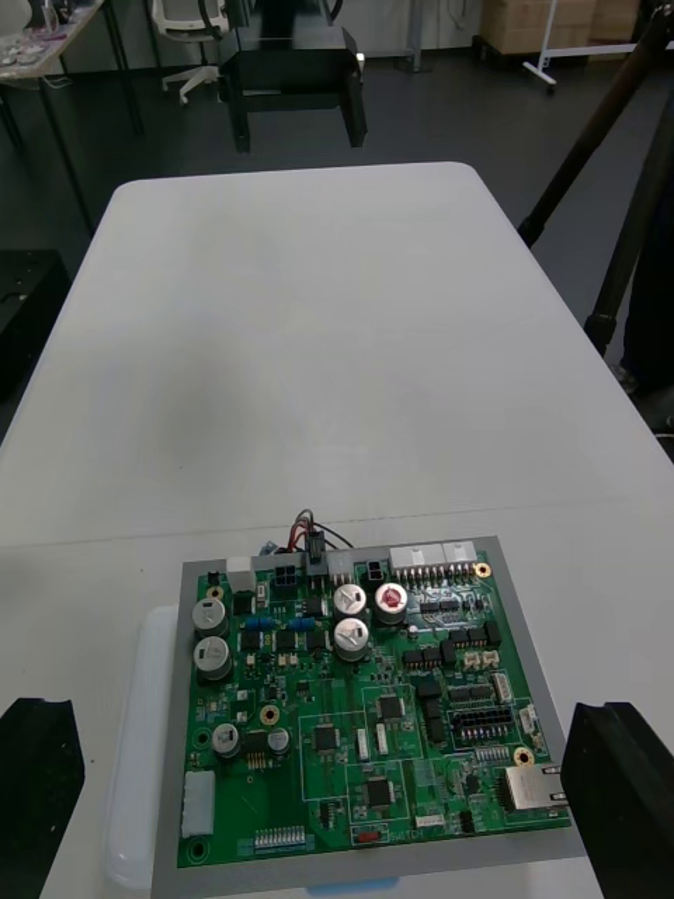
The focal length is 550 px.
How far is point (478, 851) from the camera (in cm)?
23.3
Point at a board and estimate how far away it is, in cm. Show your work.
Location: (431, 722)
Edge pixels: (188, 717), (526, 680)
Size in the image = sqrt((526 - 188)^2 + (717 - 680)^2) = 340 px
Physical size: about 17.1 cm
Distance = focal length * physical size / size in the image = 550 * 17.1 / 340 = 27.7 cm
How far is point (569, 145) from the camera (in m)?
3.206
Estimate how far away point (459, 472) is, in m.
0.562
